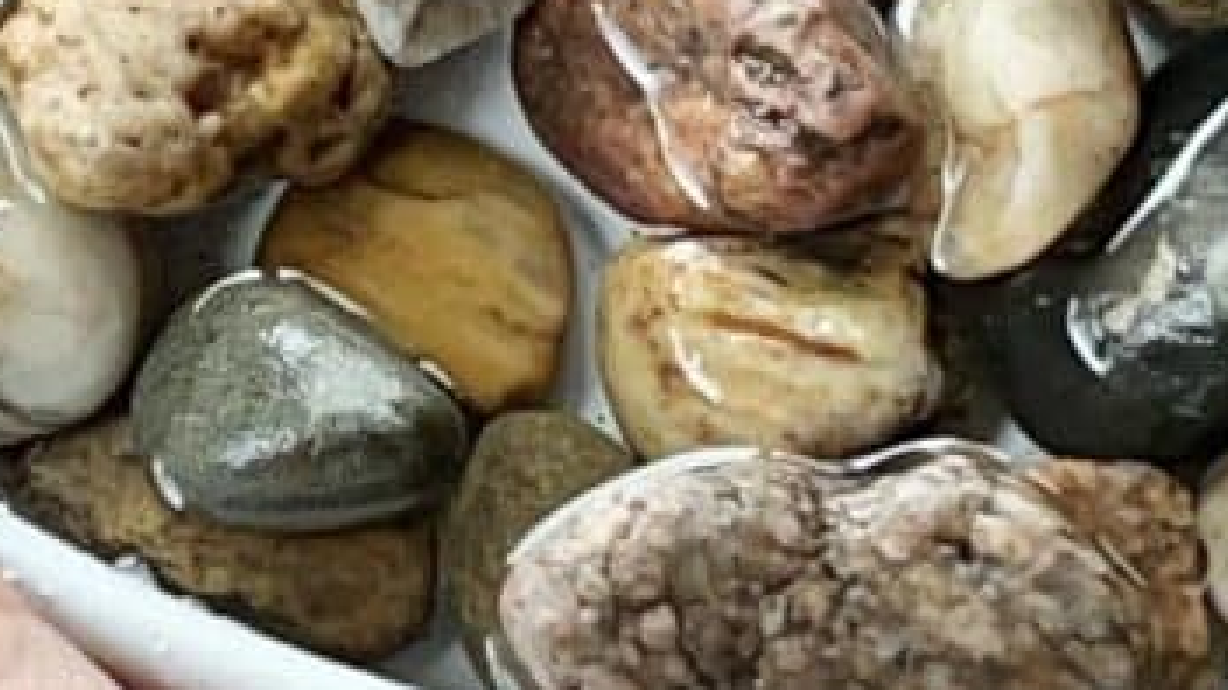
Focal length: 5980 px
**Where along the depth axis is the pebble near (865, 611), counting from the camera? I need it in centimetres. A rough figure will do.**
37

